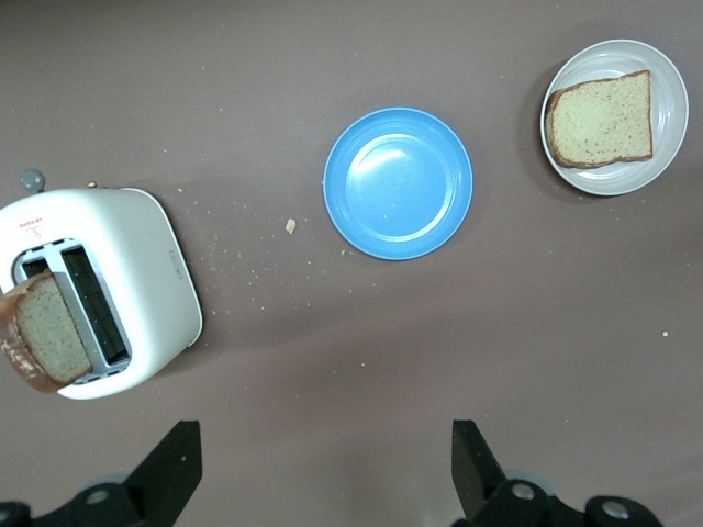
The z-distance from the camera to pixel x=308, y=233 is 59cm.
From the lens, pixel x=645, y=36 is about 57cm away.
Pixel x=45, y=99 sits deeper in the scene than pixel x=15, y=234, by 13cm.
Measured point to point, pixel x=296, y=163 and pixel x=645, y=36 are 50cm apart.
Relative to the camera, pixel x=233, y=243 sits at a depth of 59cm.
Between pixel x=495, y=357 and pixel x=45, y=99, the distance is 72cm.
